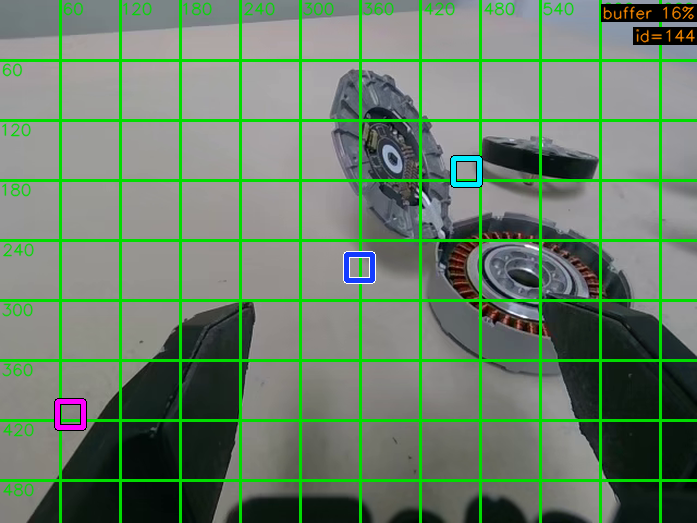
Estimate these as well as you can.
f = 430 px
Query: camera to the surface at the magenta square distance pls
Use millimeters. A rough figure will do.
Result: Its depth is about 157 millimeters.
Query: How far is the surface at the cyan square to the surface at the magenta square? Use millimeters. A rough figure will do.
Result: It comes to 278 millimeters.
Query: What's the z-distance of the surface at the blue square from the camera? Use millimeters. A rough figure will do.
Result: Around 233 millimeters.
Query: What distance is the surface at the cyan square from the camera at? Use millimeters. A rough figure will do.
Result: Around 319 millimeters.
